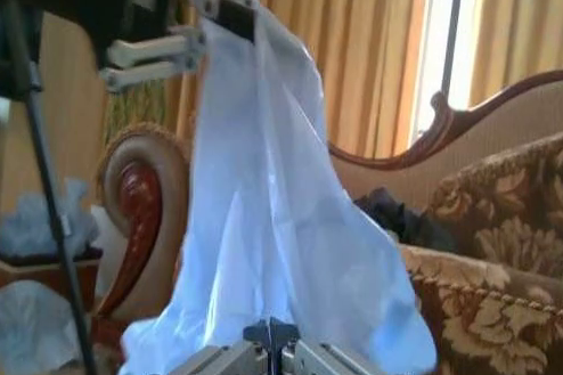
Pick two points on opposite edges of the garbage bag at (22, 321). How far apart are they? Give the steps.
Actual size ≈ 29.0 cm
Edge pixels: (8, 285), (42, 372)
Apparent size = √((42 - 8)² + (372 - 285)²) = 93 px
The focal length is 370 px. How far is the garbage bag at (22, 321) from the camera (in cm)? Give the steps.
Depth = focal length · actual size / apparent size = 370 · 29.0 / 93 = 115.4 cm
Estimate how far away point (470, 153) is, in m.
1.66
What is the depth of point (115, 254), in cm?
183.5
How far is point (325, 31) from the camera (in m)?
2.45
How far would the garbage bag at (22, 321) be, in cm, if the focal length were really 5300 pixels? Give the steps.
Depth = focal length · actual size / apparent size = 5300 · 29.0 / 93 = 1652.7 cm
